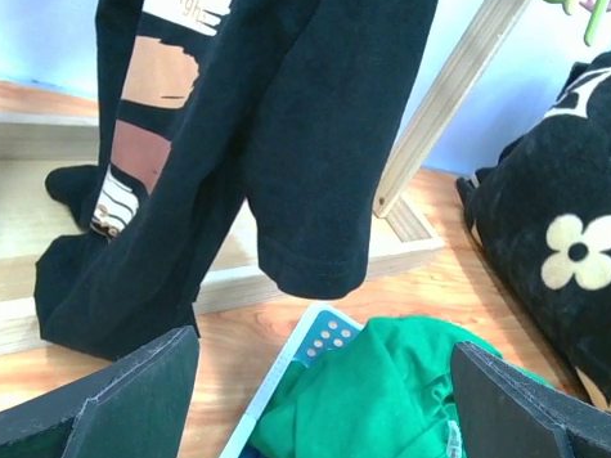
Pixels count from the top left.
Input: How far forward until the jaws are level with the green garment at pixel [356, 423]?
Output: Approximately 2.1in
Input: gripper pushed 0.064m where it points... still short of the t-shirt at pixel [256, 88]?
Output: Yep
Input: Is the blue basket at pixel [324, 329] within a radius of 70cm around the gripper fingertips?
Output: Yep
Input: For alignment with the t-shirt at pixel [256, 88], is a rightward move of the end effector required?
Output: Nope
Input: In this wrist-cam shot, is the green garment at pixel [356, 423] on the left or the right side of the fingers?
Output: Right
